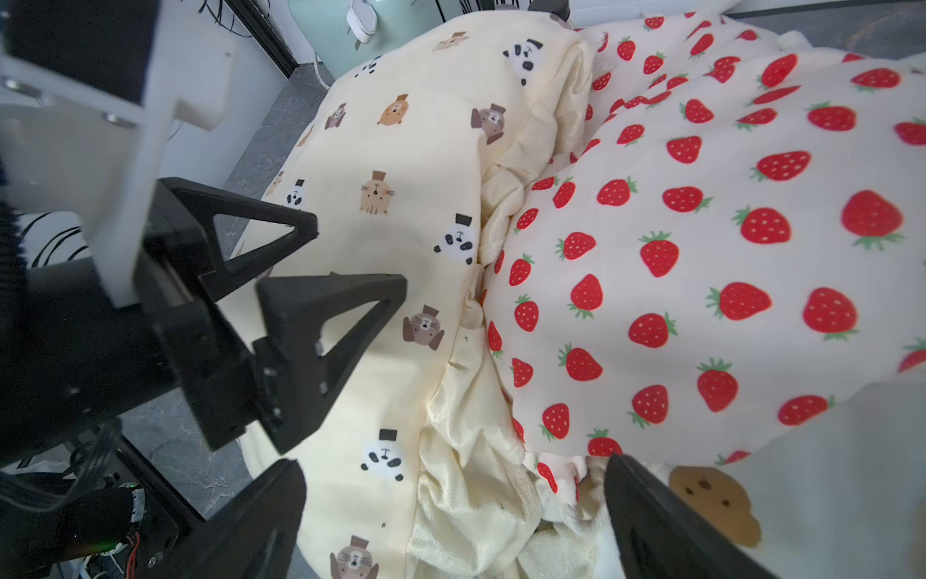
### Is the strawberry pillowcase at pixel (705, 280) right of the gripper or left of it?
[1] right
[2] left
[1] right

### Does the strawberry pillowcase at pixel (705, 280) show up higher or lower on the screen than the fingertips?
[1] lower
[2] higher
[2] higher

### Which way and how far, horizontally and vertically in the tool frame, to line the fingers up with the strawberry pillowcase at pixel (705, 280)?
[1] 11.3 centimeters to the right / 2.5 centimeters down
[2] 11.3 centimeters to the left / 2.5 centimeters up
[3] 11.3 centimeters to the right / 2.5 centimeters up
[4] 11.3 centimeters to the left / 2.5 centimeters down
[3] 11.3 centimeters to the right / 2.5 centimeters up

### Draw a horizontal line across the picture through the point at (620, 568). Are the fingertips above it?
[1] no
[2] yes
[2] yes

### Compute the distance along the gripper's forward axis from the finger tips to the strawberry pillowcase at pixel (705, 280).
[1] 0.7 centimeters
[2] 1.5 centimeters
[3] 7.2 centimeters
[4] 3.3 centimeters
[3] 7.2 centimeters

